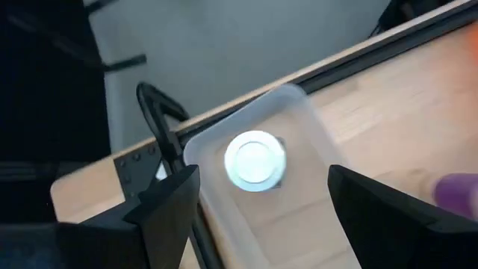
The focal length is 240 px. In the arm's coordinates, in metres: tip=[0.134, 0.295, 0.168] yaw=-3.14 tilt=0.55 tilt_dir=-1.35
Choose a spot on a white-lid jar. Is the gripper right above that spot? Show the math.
White-lid jar: at (255, 161)
Spot straight below the gripper: (268, 180)
Offset right in the picture ≈ -0.009 m
Offset up in the picture ≈ 0.014 m
Picture right, in the arm's axes = (cos(yaw), sin(yaw)) = (cos(-3.14), sin(-3.14)) = (-1.000, -0.002)
Picture up, in the arm's axes = (-sin(yaw), cos(yaw)) = (0.002, -1.000)
Move = offset right × picture right + offset up × picture up = -0.009 × (-1.000, -0.002) + 0.014 × (0.002, -1.000) = (0.009, -0.014) m
Goal = tip + move = (0.134, 0.295) + (0.009, -0.014) = (0.143, 0.281) m
Length of the move = √(0.009² + (-0.014)²) = 0.017 m
Lined up (within 0.02 m)? 0.017 < 0.02, so yes
